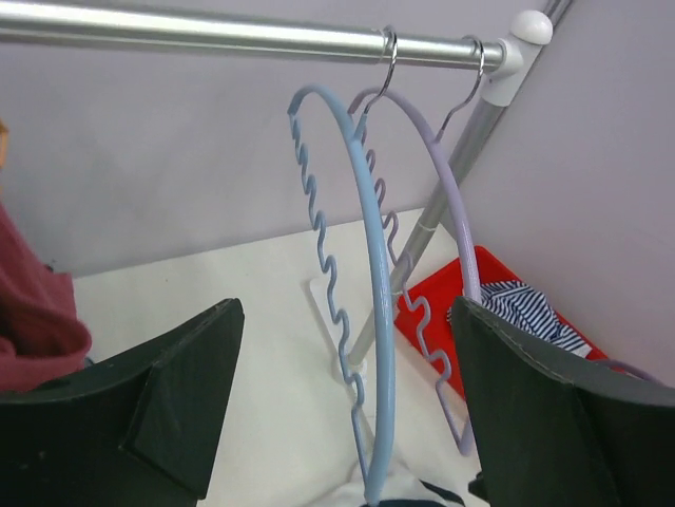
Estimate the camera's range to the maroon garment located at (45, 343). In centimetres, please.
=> 30.5cm
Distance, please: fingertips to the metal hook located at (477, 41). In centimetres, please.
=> 22.1cm
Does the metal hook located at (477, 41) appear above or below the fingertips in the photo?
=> Above
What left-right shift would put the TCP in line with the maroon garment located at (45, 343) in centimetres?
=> Left: 22.4cm
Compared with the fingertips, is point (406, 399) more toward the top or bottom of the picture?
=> Bottom
